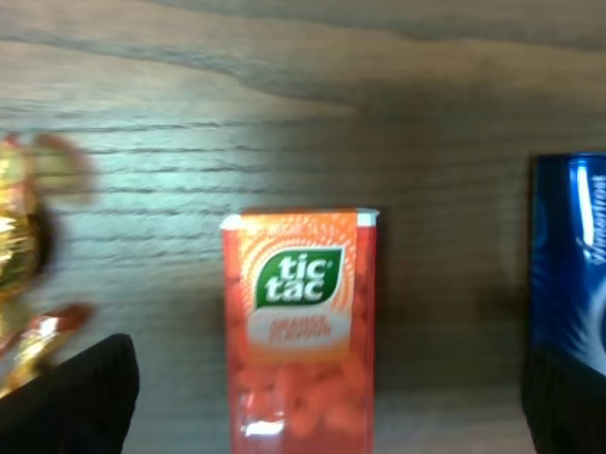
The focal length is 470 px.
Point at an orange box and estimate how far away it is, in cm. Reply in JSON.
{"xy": [299, 253], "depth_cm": 10.5}
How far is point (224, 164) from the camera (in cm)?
12.6
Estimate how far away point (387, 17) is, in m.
0.126
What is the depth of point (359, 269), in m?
0.107
